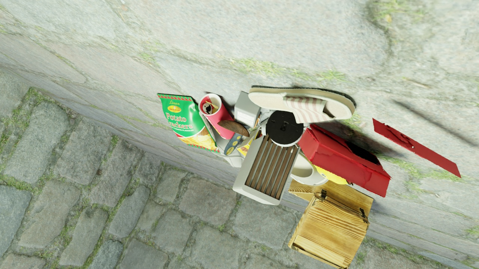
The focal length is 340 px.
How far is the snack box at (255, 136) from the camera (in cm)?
115.9
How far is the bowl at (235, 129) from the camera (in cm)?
100.5
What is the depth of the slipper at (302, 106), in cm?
77.9
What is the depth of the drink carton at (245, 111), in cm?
94.5
